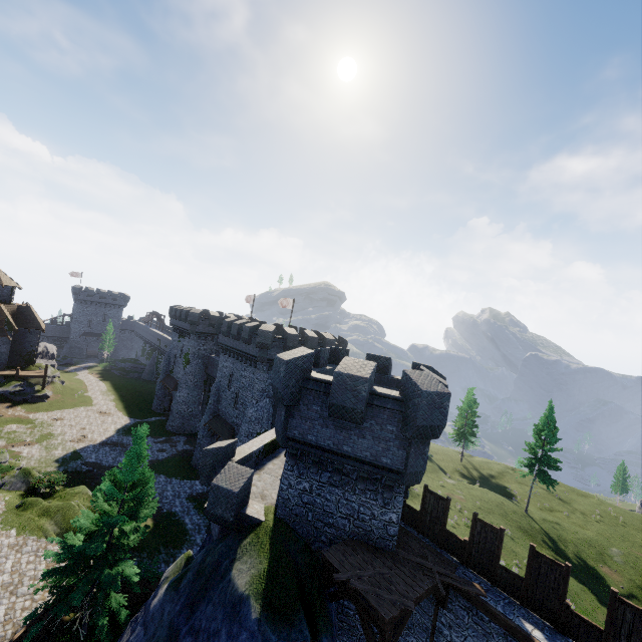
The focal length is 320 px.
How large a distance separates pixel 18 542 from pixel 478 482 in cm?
5791

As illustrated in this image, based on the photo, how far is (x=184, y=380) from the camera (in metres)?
45.9

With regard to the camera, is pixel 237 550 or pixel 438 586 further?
pixel 237 550

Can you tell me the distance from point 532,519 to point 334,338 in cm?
3574

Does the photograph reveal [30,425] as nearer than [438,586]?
No

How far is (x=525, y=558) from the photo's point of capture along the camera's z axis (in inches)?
1282

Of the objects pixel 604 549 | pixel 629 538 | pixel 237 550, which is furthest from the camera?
pixel 629 538

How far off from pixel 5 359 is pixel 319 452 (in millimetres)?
55057

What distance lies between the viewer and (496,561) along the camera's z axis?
11.3 m

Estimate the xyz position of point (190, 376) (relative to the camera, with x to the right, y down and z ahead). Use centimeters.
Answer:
(-1863, 792, 4569)

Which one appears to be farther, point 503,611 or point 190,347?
point 190,347

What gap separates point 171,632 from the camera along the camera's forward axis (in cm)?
1205

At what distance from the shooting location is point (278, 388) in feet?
42.2

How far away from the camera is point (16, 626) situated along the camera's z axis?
15672mm

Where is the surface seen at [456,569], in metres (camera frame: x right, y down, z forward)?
(5.01, 9.14, 11.82)

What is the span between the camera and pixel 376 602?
9656 millimetres

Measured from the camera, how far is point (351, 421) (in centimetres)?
1199

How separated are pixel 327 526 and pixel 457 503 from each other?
34532 mm

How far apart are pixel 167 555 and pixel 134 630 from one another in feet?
35.6

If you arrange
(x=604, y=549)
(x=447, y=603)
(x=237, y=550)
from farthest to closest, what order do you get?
(x=604, y=549) → (x=237, y=550) → (x=447, y=603)

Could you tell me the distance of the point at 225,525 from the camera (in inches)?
539

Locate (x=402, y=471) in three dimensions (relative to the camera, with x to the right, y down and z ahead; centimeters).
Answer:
(293, 541, 1150)

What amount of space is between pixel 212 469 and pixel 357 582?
30.6ft
